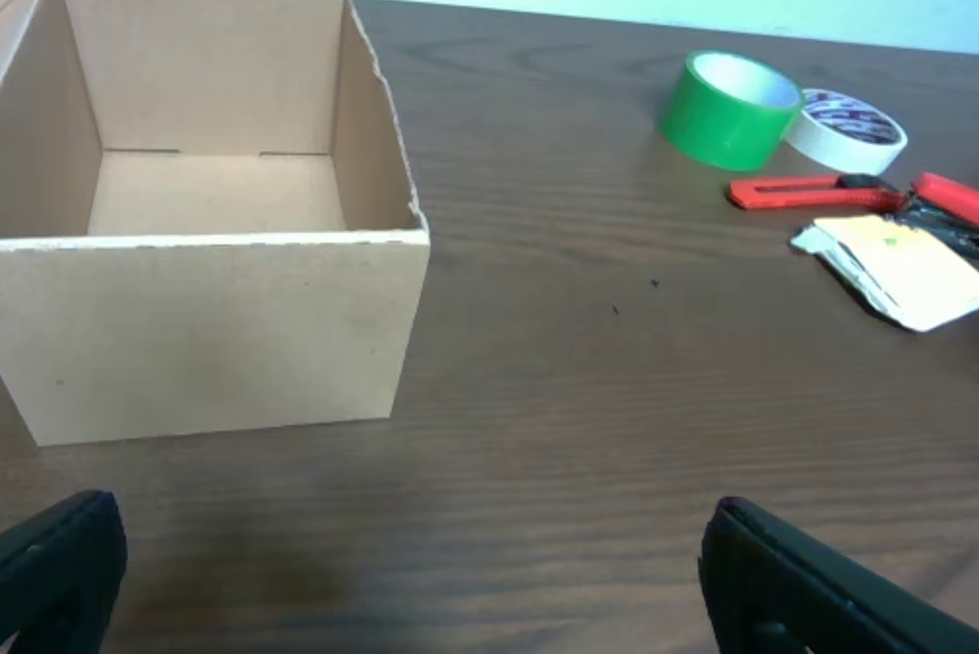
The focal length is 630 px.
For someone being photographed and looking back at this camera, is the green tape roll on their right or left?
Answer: Left
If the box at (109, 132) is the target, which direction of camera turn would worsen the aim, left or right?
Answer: Right
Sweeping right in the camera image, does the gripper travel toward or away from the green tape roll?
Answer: Toward
